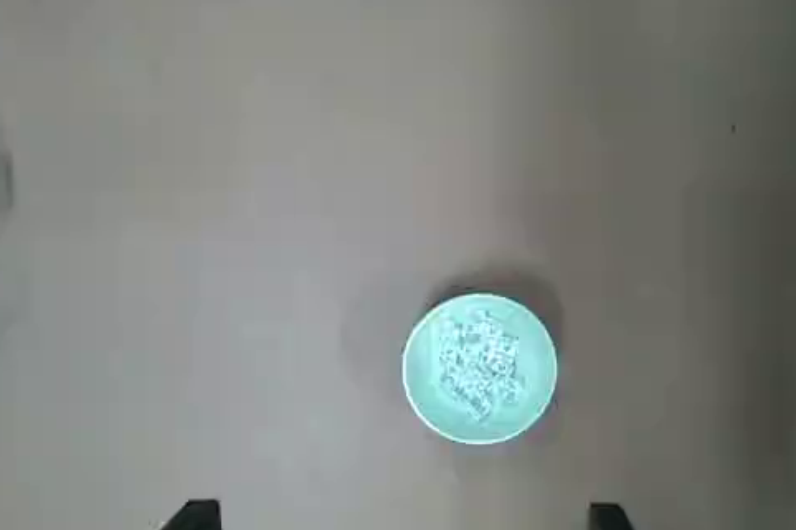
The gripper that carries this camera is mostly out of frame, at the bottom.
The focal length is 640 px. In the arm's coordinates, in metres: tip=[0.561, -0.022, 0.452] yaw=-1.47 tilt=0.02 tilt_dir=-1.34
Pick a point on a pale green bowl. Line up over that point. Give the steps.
Pale green bowl: pixel (441, 411)
Spot straight below the gripper: (431, 301)
Error right in the image ≈ 0.009 m
Error up in the image ≈ -0.098 m
Image right, in the arm's axes = (cos(yaw), sin(yaw)) = (cos(-1.47), sin(-1.47)) = (0.101, -0.995)
Image up, in the arm's axes = (-sin(yaw), cos(yaw)) = (0.995, 0.101)
Move = error right * image right + error up * image up = 0.009 * (0.101, -0.995) + (-0.098) * (0.995, 0.101) = (-0.097, -0.019) m
New position = tip + move = (0.561, -0.022) + (-0.097, -0.019) = (0.464, -0.041) m
Distance to move = sqrt((-0.097)^2 + (-0.019)^2) = 0.099 m
Lined up already (within 0.02 m)? 0.099 >= 0.02, so no
